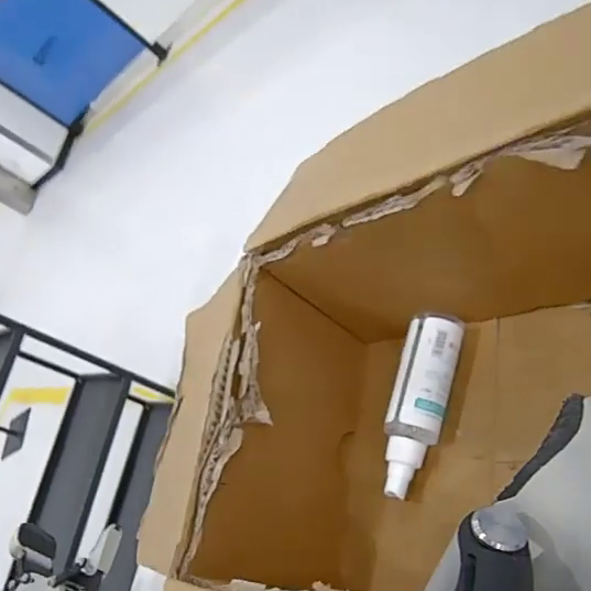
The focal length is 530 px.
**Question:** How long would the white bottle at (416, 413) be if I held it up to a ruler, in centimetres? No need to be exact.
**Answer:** 14 cm

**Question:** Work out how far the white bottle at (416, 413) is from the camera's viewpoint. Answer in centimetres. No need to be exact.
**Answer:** 38 cm

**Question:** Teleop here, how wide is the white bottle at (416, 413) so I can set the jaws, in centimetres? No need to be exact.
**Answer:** 4 cm

